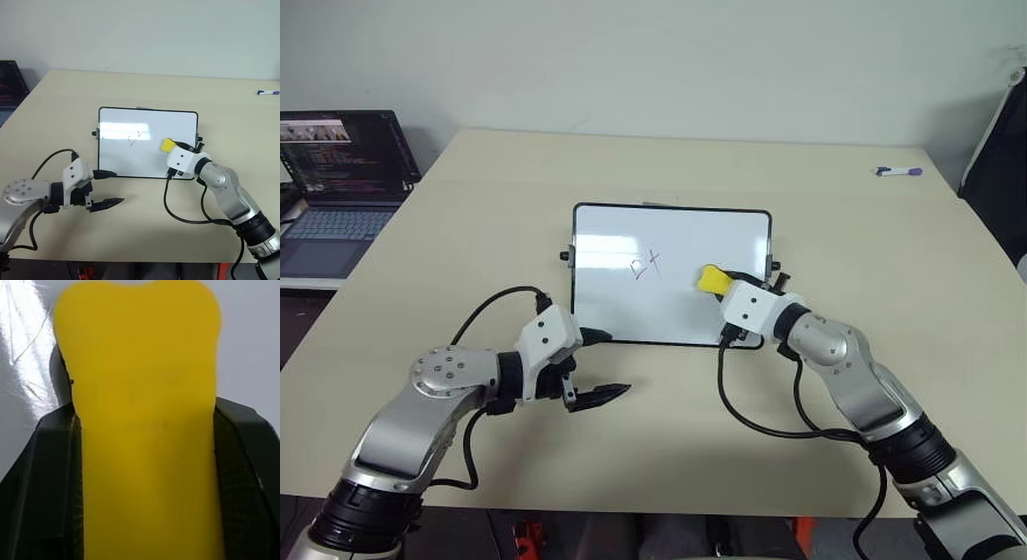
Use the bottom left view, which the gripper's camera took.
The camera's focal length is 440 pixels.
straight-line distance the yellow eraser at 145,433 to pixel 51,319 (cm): 4.2
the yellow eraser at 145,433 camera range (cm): 9.1
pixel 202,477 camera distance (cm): 9.1
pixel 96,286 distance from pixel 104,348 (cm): 1.5
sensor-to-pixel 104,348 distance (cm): 9.3
